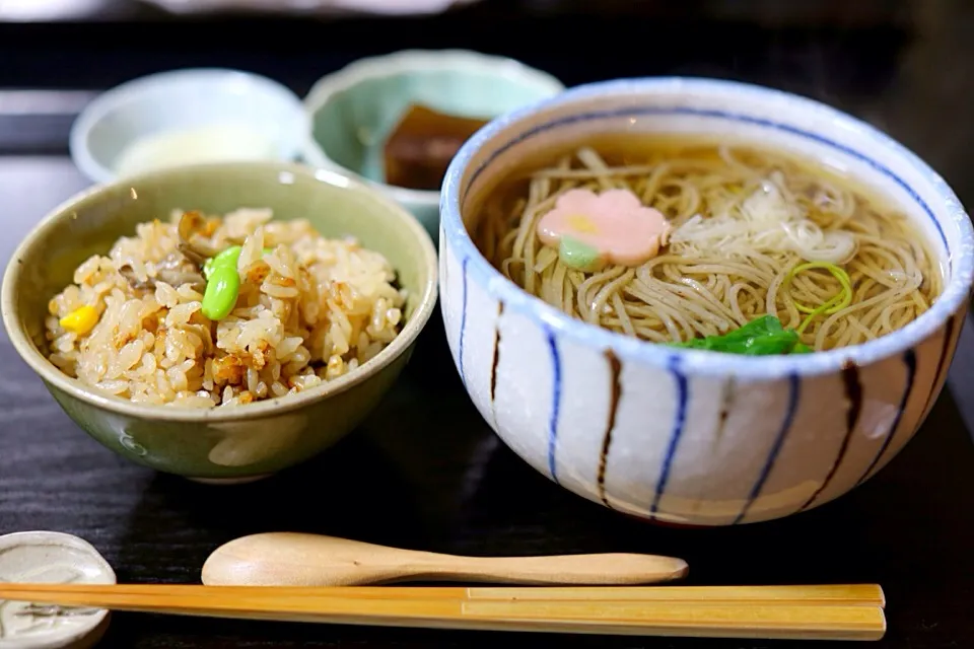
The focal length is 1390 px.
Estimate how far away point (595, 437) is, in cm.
33.2
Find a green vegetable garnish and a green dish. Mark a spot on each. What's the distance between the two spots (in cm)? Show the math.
Green vegetable garnish: pixel (771, 327), depth ≈ 35.1 cm
Green dish: pixel (393, 90), depth ≈ 56.6 cm
Difference across the image ≈ 14.6 cm
Depth difference = 56.6 - 35.1 = 21.5 cm
Distance = √(difference across the image² + depth difference²) = √(14.6² + 21.5²) = 26.0 cm
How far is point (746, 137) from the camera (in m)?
0.413
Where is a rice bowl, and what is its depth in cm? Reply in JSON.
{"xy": [244, 348], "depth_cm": 37.2}
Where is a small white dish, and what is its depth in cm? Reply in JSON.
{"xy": [188, 123], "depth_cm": 57.8}
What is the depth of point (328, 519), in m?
0.383
